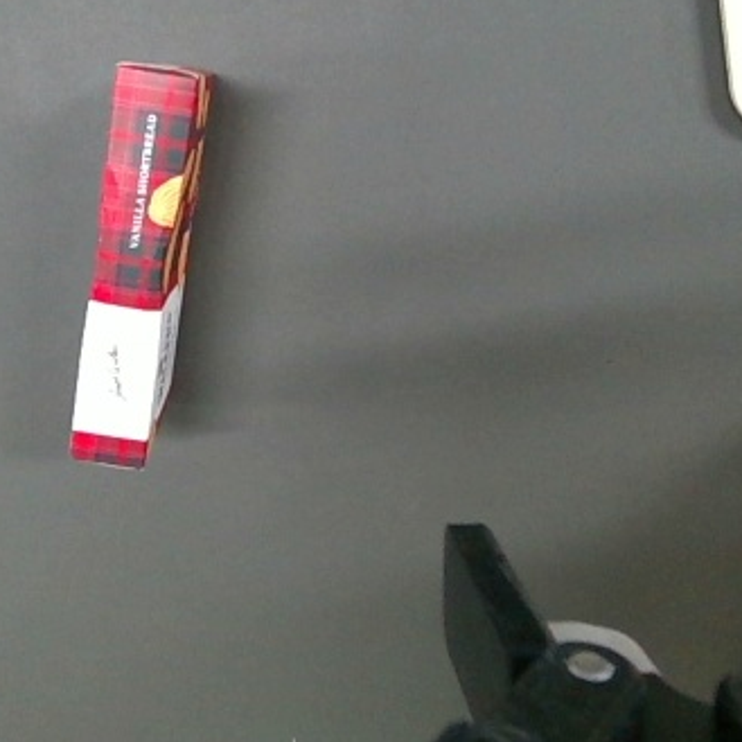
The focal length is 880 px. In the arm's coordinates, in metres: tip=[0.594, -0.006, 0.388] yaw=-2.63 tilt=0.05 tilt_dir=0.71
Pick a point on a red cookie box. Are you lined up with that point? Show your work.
Red cookie box: at (140, 262)
Going straight down, the gripper lands at: (253, 229)
Offset right in the picture ≈ -0.053 m
Offset up in the picture ≈ -0.001 m
Picture right, in the arm's axes = (cos(yaw), sin(yaw)) = (cos(-2.63), sin(-2.63)) = (-0.872, -0.490)
Picture up, in the arm's axes = (-sin(yaw), cos(yaw)) = (0.490, -0.872)
Move = offset right · picture right + offset up · picture up = -0.053 · (-0.872, -0.490) + (-0.001) · (0.490, -0.872) = (0.046, 0.027) m
New position = tip + move = (0.594, -0.006) + (0.046, 0.027) = (0.640, 0.021) m
Length of the move = √(0.046² + 0.027²) = 0.053 m
Lined up (within 0.02 m)? 0.053 ≥ 0.02, so no
